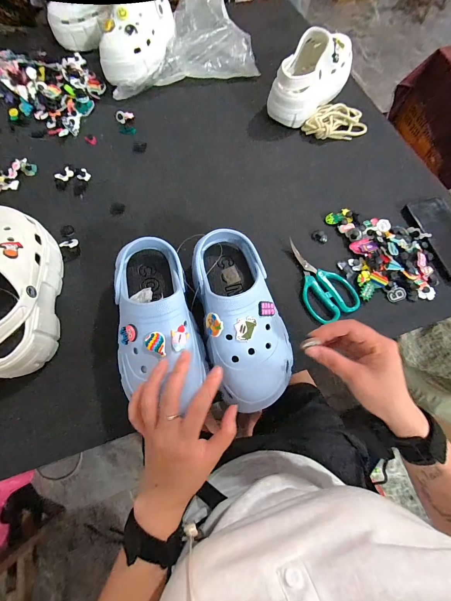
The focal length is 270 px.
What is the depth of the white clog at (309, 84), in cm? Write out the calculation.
Opposite edges: (345, 34), (278, 123)
Physical size ≈ 23.3 cm
Size in pixels = √((345 - 278)² + (123 - 34)²) = 111 px
Distance from the camera = focal length · physical size / size in pixels = 270 · 23.3 / 111 = 56.7 cm
